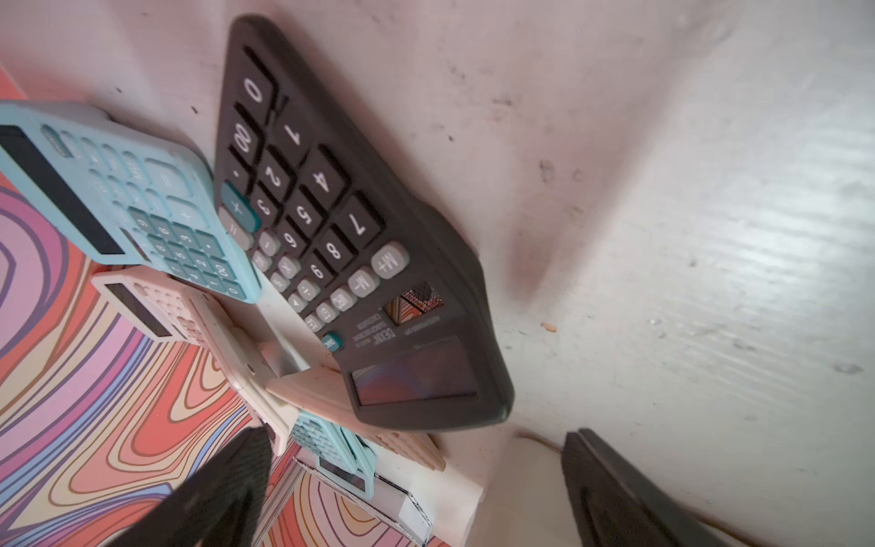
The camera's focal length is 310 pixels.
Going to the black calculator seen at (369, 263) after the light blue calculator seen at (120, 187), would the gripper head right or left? right
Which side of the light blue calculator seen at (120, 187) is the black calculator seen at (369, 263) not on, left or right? left
